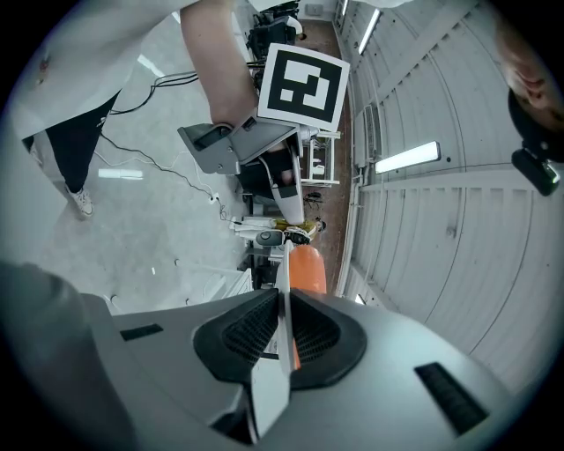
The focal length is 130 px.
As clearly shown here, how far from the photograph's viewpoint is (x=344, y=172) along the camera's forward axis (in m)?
3.052

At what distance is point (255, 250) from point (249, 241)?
32.4 centimetres

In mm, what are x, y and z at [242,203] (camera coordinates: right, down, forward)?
(-914, -456, 2947)

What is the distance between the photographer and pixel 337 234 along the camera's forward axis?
3.352m

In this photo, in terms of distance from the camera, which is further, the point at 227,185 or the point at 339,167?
the point at 339,167

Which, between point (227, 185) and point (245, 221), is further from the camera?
point (245, 221)

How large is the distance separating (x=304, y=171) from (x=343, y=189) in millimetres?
1099

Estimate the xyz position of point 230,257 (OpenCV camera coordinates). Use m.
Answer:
(-1.006, 0.670, 2.412)

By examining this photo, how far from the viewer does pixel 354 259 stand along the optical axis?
342.1 centimetres

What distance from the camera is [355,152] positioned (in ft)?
9.129

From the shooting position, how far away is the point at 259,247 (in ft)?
11.602

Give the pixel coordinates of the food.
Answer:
(307, 269)

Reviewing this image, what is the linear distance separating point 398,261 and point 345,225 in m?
1.669

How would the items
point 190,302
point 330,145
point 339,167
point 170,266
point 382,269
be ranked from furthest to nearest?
point 339,167
point 330,145
point 382,269
point 190,302
point 170,266

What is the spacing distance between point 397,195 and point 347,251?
5.692 ft

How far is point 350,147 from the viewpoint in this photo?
114.83 inches

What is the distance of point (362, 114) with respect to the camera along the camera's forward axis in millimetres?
2270

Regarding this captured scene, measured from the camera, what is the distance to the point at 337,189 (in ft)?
10.337
